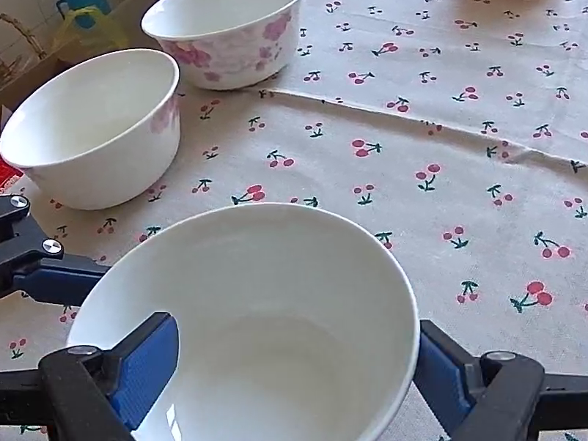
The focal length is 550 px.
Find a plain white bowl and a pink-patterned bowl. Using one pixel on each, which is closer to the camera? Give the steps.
Plain white bowl: at (97, 162), depth ≈ 25.7 cm
Pink-patterned bowl: at (251, 27), depth ≈ 30.9 cm
Comparison: 25.7 < 30.9
Closer to the camera: plain white bowl
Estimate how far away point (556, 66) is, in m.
0.316
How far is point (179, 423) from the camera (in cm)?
16.3
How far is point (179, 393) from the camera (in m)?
0.171
